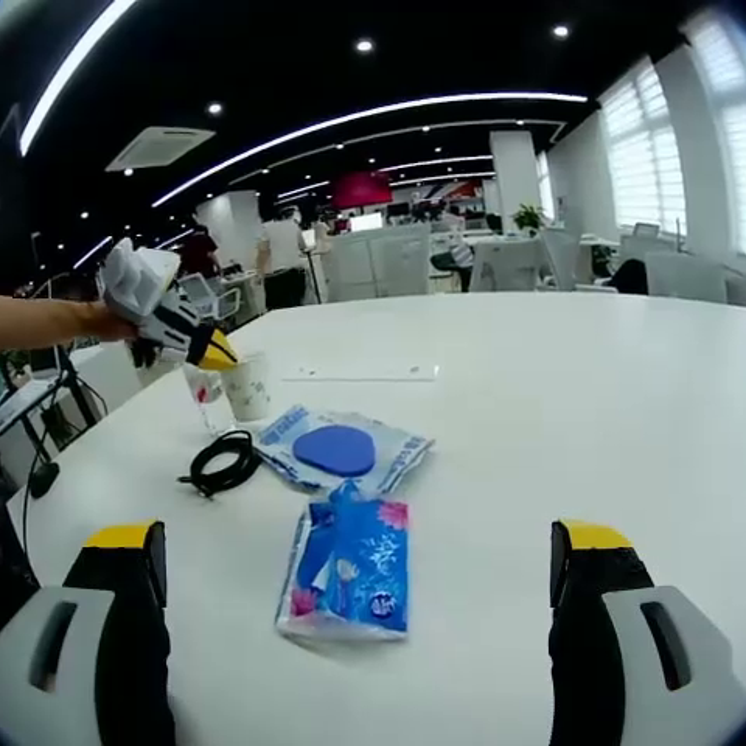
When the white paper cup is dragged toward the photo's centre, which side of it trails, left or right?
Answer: left
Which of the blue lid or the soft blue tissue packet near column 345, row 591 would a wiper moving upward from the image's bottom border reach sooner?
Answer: the soft blue tissue packet
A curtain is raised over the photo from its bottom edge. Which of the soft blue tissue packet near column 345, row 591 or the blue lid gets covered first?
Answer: the soft blue tissue packet
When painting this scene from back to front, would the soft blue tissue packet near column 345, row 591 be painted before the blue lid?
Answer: no
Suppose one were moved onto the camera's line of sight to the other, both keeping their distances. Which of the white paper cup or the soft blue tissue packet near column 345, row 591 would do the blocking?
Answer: the soft blue tissue packet
